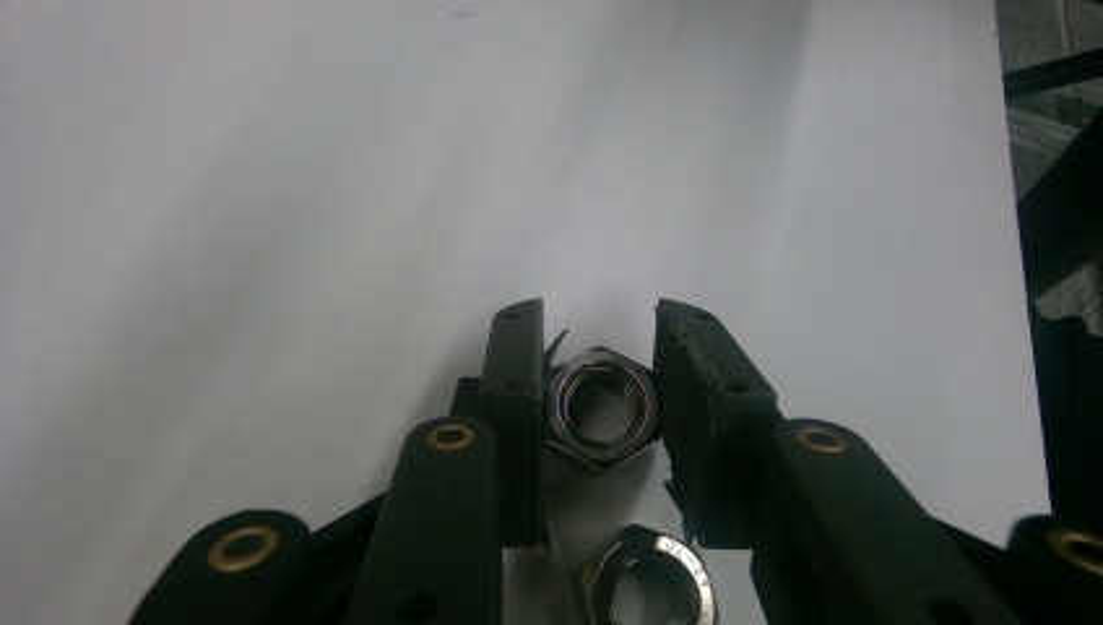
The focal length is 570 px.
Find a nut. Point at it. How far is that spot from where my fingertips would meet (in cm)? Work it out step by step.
Where the fingertips would meet: pixel (599, 350), depth ≈ 11.4 cm
Nut: pixel (599, 376), depth ≈ 9.1 cm
Ahead = object depth − fingertip depth = 9.1 − 11.4 = -2.3 cm
Right of the fingertips ≈ -0.2 cm
Down from the fingertips ≈ 0.3 cm
Distance = √(ahead² + right² + down²) = √((-2.3)² + (-0.2)² + 0.3²) = 2.3 cm
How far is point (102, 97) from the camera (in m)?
0.127
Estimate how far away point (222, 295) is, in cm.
11.2
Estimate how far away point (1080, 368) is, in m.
0.257
